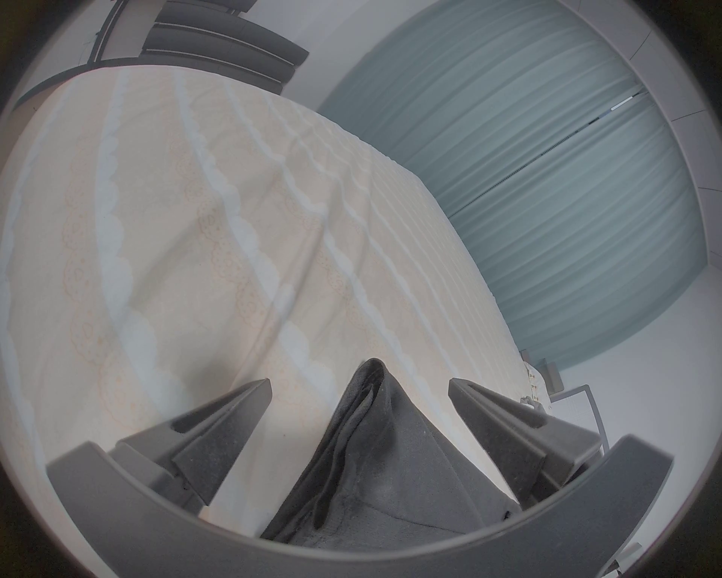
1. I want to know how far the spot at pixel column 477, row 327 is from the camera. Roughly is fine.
43 cm
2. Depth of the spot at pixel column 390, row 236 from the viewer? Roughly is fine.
29 cm
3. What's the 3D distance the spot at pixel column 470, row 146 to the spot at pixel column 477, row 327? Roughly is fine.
144 cm
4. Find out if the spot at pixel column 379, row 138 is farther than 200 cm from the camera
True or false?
False
